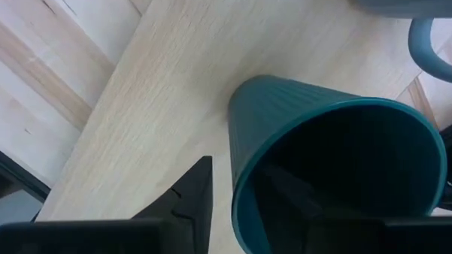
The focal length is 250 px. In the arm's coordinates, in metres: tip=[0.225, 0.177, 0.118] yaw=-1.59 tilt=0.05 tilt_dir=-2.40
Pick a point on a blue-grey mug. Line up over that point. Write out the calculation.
Blue-grey mug: pixel (421, 5)
Going straight down, the gripper lands at: (225, 106)
Error right in the image: about 0.093 m
Error up in the image: about 0.068 m
Image right, in the arm's axes = (cos(yaw), sin(yaw)) = (cos(-1.59), sin(-1.59)) = (-0.019, -1.000)
Image up, in the arm's axes = (-sin(yaw), cos(yaw)) = (1.000, -0.019)
Move = error right * image right + error up * image up = 0.093 * (-0.019, -1.000) + 0.068 * (1.000, -0.019) = (0.066, -0.094) m
New position = tip + move = (0.225, 0.177) + (0.066, -0.094) = (0.291, 0.083) m
Length of the move = sqrt(0.066^2 + (-0.094)^2) = 0.115 m
Lined up to begin with (within 0.02 m)? 0.115 >= 0.02, so no
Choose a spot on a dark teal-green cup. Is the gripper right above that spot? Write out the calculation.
Dark teal-green cup: pixel (357, 143)
Going straight down, the gripper lands at: (225, 106)
Error right in the image: about 0.063 m
Error up in the image: about 0.002 m
Image right, in the arm's axes = (cos(yaw), sin(yaw)) = (cos(-1.59), sin(-1.59)) = (-0.019, -1.000)
Image up, in the arm's axes = (-sin(yaw), cos(yaw)) = (1.000, -0.019)
Move = error right * image right + error up * image up = 0.063 * (-0.019, -1.000) + 0.002 * (1.000, -0.019) = (0.001, -0.063) m
New position = tip + move = (0.225, 0.177) + (0.001, -0.063) = (0.226, 0.114) m
Length of the move = sqrt(0.001^2 + (-0.063)^2) = 0.063 m
Lined up (within 0.02 m)? 0.063 >= 0.02, so no
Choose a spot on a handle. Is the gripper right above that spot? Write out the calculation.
Handle: pixel (432, 65)
Going straight down, the gripper lands at: (225, 106)
Error right in the image: about 0.128 m
Error up in the image: about 0.035 m
Image right, in the arm's axes = (cos(yaw), sin(yaw)) = (cos(-1.59), sin(-1.59)) = (-0.019, -1.000)
Image up, in the arm's axes = (-sin(yaw), cos(yaw)) = (1.000, -0.019)
Move = error right * image right + error up * image up = 0.128 * (-0.019, -1.000) + 0.035 * (1.000, -0.019) = (0.033, -0.129) m
New position = tip + move = (0.225, 0.177) + (0.033, -0.129) = (0.258, 0.048) m
Length of the move = sqrt(0.033^2 + (-0.129)^2) = 0.133 m
Lined up (within 0.02 m)? 0.133 >= 0.02, so no
